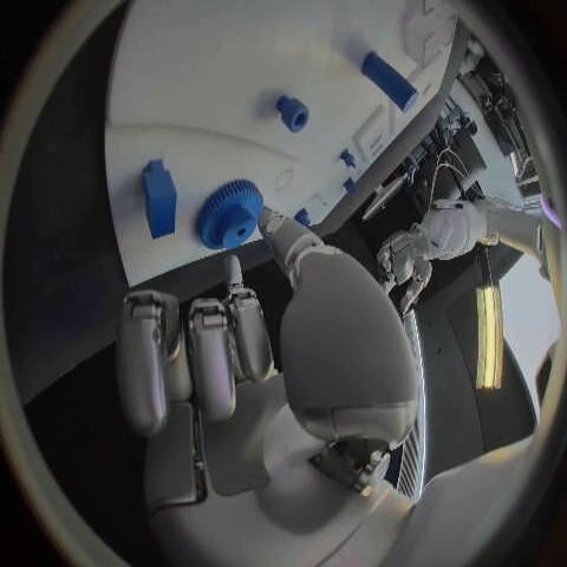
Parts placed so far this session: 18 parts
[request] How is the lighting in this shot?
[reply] It is fairly dim and muted, with dark areas around the edges.
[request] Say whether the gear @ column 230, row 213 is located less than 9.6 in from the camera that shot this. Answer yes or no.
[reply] yes
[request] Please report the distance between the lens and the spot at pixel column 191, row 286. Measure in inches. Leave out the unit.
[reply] 8.0
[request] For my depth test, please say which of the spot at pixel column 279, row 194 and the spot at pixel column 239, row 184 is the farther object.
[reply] spot at pixel column 279, row 194
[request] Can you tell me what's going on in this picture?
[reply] A grey robot hand reaches toward a white board holding several blue parts, including a toothed gear, while another robot hand is visible off to the right.
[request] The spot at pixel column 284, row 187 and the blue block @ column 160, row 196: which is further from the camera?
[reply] spot at pixel column 284, row 187
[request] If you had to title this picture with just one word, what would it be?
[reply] Robotics
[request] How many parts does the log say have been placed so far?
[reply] 18 parts
